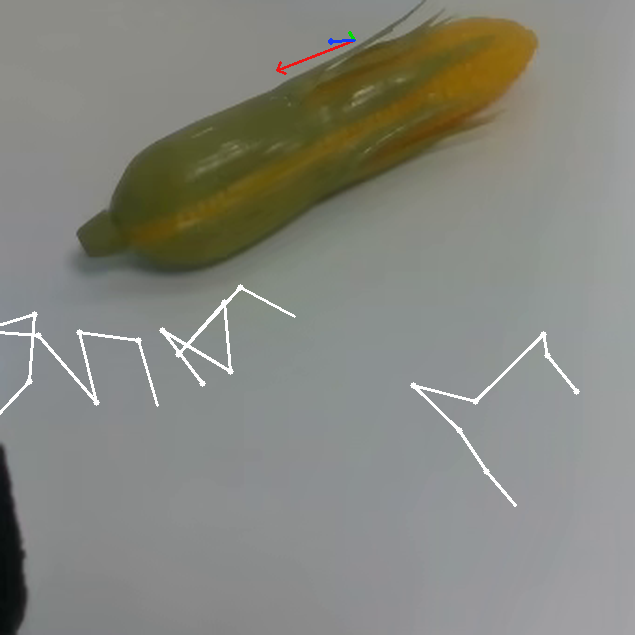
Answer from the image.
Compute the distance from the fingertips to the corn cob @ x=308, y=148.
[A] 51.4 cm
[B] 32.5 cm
B
